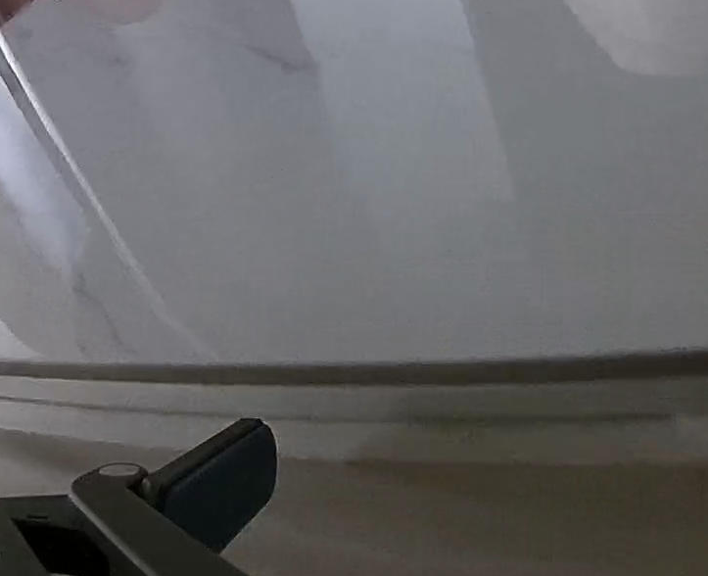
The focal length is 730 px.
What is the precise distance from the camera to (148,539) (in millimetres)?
76

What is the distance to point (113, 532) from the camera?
76mm

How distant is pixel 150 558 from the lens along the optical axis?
0.235 feet

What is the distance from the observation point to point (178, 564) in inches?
2.82

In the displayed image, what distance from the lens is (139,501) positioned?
0.09 m

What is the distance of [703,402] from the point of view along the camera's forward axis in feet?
0.34

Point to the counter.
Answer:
[599,130]
